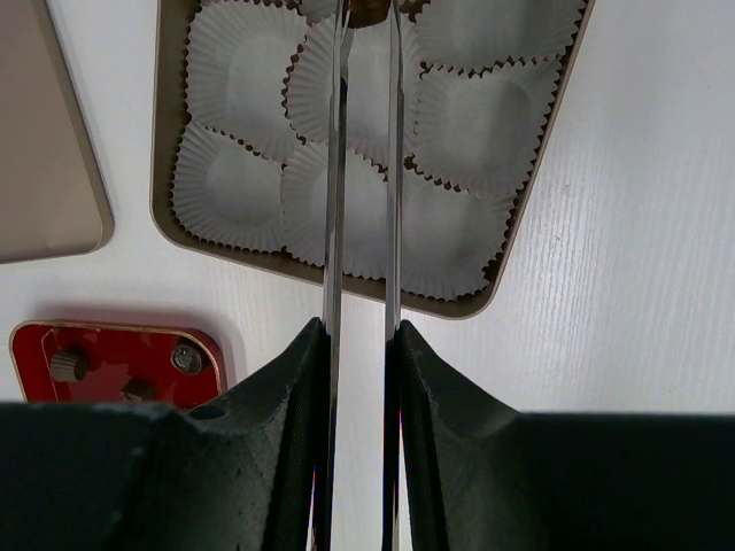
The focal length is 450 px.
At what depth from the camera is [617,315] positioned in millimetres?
268

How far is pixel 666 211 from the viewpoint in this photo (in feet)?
0.804

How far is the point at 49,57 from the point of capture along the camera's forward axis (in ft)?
0.882

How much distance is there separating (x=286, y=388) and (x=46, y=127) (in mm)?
298

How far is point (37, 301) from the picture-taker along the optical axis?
333 mm

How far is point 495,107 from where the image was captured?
22.9 cm

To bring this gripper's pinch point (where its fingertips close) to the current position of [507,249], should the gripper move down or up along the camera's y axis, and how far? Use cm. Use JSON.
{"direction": "up", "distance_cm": 3.1}

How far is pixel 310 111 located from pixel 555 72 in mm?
119

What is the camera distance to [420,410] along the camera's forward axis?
0.081m

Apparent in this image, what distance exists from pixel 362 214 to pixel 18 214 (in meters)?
0.243

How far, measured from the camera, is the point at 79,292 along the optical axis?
12.76 inches

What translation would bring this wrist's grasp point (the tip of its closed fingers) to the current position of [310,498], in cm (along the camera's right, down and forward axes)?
(-1.1, 3.3, -4.8)

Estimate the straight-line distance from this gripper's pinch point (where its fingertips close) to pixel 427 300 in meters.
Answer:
0.098

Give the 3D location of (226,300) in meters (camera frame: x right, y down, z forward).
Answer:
(-0.097, 0.017, 0.307)

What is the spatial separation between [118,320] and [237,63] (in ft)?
0.663

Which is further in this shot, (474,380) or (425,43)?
(474,380)

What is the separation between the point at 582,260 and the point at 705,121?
0.299ft

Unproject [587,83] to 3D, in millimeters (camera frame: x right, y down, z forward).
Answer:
(113, -100, 231)

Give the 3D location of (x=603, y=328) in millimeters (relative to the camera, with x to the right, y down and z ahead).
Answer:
(143, 33, 272)

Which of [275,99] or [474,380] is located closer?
[275,99]

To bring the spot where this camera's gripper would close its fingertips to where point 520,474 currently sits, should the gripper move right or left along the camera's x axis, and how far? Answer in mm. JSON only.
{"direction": "right", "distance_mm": 16}

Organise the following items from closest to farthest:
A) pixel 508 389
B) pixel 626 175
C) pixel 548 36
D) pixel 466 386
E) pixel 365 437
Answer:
pixel 466 386 → pixel 548 36 → pixel 626 175 → pixel 508 389 → pixel 365 437

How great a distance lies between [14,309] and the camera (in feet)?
1.110

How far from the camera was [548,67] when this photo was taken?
0.683 ft

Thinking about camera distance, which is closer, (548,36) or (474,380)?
(548,36)

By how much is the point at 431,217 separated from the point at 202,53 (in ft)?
0.496

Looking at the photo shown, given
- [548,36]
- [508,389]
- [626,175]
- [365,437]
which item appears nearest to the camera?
[548,36]
